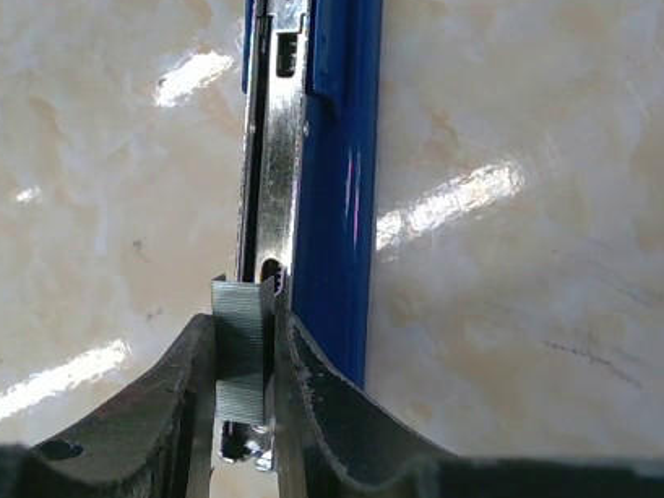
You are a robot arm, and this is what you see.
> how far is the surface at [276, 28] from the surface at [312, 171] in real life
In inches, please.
Approximately 1.4 in.
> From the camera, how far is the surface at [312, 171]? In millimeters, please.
Depth: 161 mm.
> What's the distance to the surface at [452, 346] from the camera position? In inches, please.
It's roughly 6.9 in from the lens.
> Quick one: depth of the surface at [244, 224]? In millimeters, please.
155 mm, roughly.
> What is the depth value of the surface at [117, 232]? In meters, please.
Somewhere near 0.209 m.
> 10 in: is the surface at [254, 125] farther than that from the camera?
no
